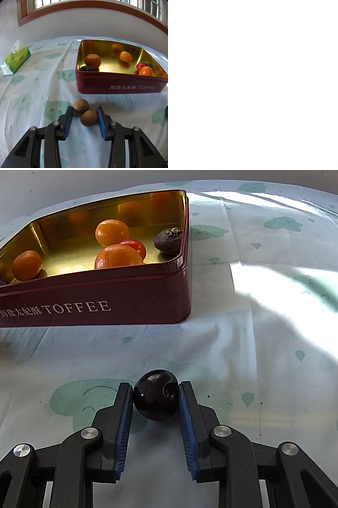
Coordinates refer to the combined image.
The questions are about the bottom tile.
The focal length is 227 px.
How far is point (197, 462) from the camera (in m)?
0.067
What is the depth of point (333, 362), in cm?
11.6
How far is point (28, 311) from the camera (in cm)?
17.6
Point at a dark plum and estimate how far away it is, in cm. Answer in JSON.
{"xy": [156, 399], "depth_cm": 10.9}
